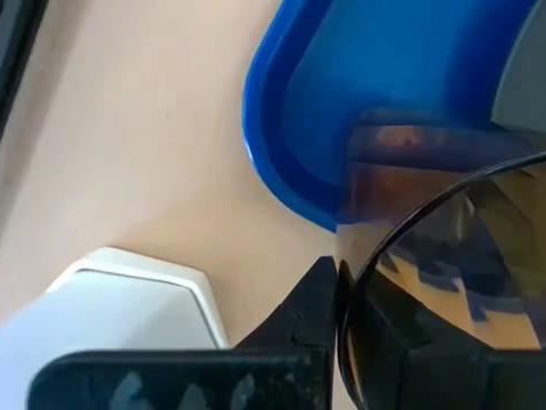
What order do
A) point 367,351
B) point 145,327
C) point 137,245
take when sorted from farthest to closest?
1. point 137,245
2. point 145,327
3. point 367,351

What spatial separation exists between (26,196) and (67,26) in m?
0.118

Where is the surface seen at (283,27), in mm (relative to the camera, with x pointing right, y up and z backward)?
(7, 102, -213)

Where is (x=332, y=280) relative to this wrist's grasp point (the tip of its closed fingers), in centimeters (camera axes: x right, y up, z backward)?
(-0.6, 0.2, 2.1)

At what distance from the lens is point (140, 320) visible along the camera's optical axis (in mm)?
226

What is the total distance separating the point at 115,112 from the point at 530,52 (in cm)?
27.3

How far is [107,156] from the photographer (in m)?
0.261

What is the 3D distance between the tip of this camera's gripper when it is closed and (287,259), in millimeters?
174

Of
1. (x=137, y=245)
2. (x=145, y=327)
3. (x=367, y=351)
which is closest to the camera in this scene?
(x=367, y=351)

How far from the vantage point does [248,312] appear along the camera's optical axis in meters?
0.295

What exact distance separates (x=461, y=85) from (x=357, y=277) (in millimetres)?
204

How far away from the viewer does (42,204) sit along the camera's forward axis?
0.272 metres

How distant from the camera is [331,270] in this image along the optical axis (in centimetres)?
9.3

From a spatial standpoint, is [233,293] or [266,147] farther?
[233,293]

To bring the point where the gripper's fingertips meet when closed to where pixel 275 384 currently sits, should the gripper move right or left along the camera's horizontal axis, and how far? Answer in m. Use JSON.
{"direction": "left", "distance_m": 0.020}

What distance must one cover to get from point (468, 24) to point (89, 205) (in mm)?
281

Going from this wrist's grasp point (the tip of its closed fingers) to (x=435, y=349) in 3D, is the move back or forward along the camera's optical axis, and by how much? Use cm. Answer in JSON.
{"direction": "back", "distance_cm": 5.3}

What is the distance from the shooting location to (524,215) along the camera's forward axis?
113mm

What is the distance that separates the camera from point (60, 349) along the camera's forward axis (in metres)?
0.190

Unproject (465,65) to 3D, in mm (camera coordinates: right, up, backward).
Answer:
(126, 91, -229)

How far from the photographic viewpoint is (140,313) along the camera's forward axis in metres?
0.231

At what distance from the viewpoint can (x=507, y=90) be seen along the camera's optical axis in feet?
0.754

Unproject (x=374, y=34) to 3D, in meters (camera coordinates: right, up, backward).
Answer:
(0.064, 0.107, -0.227)

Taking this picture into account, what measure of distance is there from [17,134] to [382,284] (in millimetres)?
269

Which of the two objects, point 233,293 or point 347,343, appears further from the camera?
point 233,293

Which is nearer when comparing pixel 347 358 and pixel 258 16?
pixel 347 358
